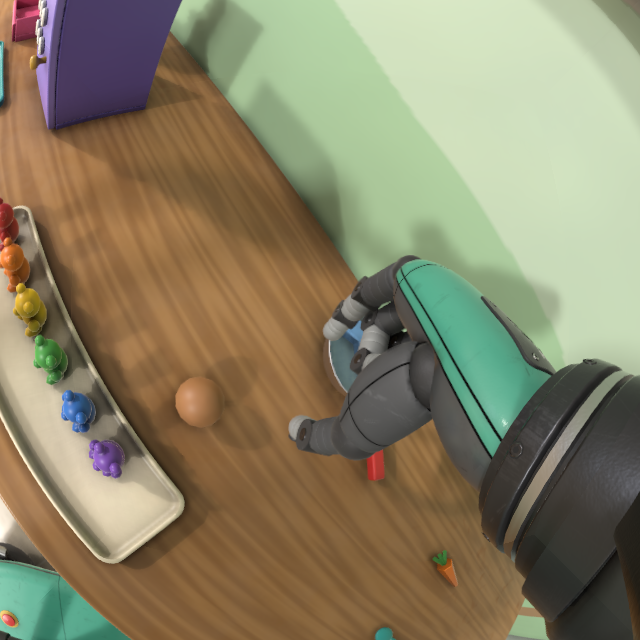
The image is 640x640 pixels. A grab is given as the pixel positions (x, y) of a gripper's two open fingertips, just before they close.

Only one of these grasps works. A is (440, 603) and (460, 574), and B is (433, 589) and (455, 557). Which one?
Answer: B

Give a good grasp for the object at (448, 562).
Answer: [[431, 586], [454, 557]]

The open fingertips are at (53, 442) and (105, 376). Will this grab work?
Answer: Yes

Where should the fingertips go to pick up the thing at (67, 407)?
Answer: [[71, 438], [91, 382]]

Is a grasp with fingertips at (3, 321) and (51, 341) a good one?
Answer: No

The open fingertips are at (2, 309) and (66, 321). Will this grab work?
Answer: Yes

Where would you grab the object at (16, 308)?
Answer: [[11, 310], [55, 322]]

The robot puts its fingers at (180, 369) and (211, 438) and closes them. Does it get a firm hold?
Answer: Yes

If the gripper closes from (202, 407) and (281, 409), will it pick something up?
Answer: No

